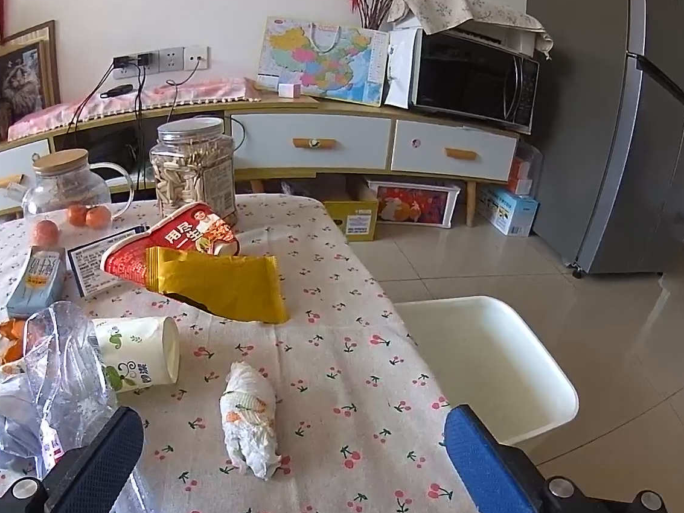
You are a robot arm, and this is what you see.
Q: Test: the white tissue located at (247, 402) width greater than 5.2 centimeters?
A: No
Q: What's the range from the camera to the white plastic bin located at (488, 361)?
A: 49.5 centimeters
